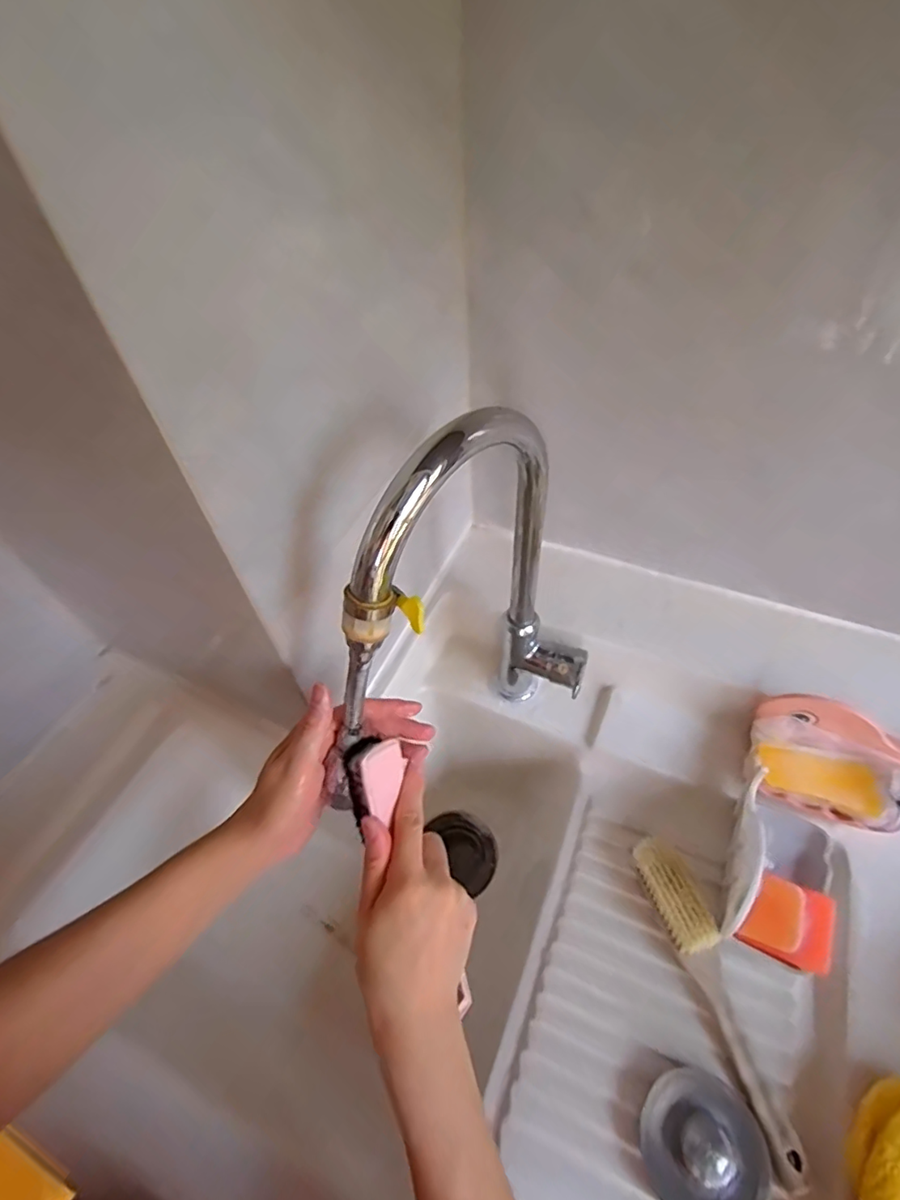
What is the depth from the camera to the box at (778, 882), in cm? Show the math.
Edge pixels: (753, 761), (826, 975)
Actual span across the view ≈ 19.2 cm
Span in the image = √((826 - 753)² + (975 - 761)²) = 226 px
Focal length ≈ 560 px
Depth = focal length × actual span / span in the image = 560 × 19.2 / 226 = 47.6 cm
